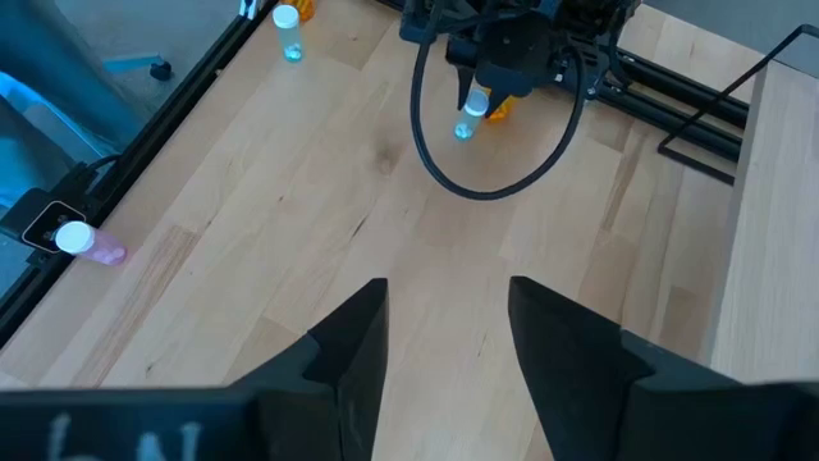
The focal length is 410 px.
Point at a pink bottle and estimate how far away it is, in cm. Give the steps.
Location: (83, 241)
Edge pixels: (58, 231), (126, 254)
Size in the image = √((126 − 58)² + (254 − 231)²) = 72 px
Real size ≈ 6.3 cm
Distance from the camera = focal length × real size / size in the image = 410 × 6.3 / 72 = 35.9 cm
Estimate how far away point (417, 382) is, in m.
0.394
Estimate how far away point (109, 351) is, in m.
0.378
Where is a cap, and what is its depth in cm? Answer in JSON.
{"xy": [476, 106], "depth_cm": 42.6}
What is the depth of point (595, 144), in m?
0.502
